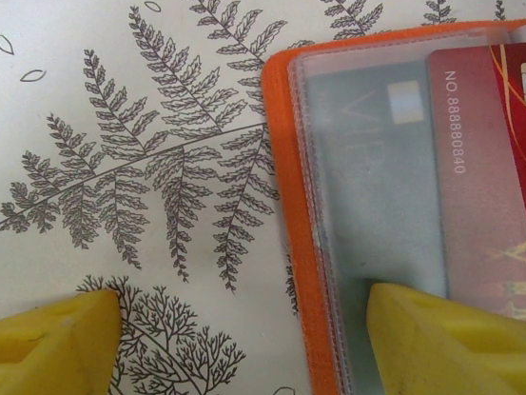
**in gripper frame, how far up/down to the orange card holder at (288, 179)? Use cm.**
2.6 cm up

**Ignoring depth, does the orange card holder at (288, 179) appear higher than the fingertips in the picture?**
yes

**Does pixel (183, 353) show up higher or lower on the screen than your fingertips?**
lower

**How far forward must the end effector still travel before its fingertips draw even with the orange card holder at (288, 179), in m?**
about 0.019 m

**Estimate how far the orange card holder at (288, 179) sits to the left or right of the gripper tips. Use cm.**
1.2 cm to the right

